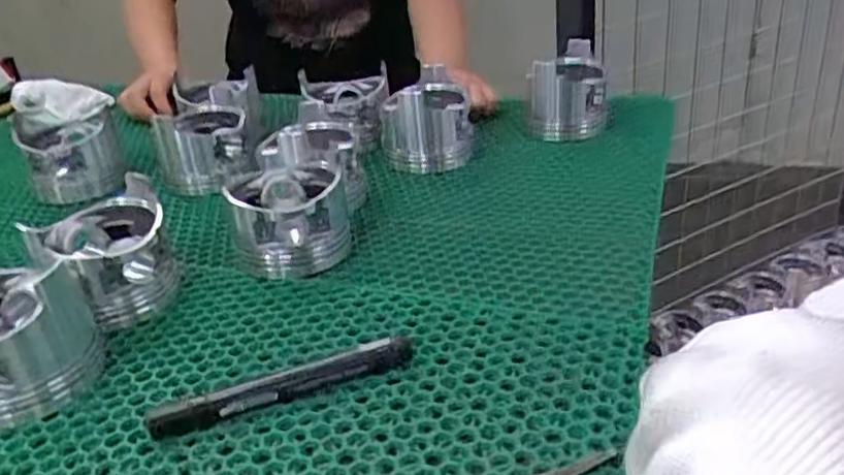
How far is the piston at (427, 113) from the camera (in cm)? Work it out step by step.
Endpoints: (427, 64), (427, 174)
True size ≈ 10.5 cm
Size in pixels = 174 − 64 = 110 px
Focal length ≈ 720 px
Depth = focal length × true size ÷ size in pixels = 720 × 10.5 ÷ 110 = 68.7 cm
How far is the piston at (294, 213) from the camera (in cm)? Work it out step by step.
Endpoints: (232, 232), (349, 212)
True size ≈ 8.7 cm
Size in pixels = √((349 − 232)² + (232 − 212)²) = 119 px
Depth = focal length × true size ÷ size in pixels = 720 × 8.7 ÷ 119 = 52.6 cm
